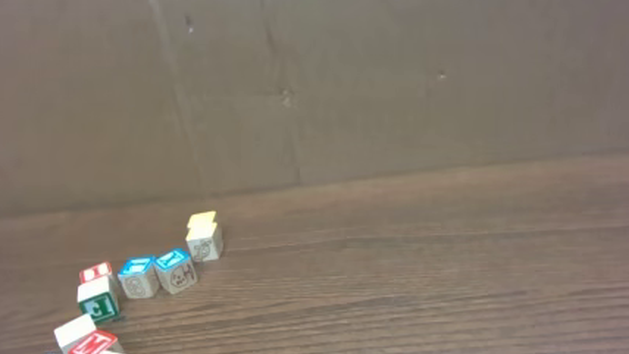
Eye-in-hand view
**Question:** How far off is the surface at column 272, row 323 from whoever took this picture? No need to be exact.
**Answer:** 16 inches

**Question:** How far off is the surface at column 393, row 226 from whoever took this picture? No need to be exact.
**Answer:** 20 inches

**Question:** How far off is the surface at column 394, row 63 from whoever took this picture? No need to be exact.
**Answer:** 23 inches

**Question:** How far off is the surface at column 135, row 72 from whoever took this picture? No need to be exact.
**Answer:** 25 inches

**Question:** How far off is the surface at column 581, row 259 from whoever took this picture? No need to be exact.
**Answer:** 16 inches

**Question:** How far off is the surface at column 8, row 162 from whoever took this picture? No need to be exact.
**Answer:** 29 inches

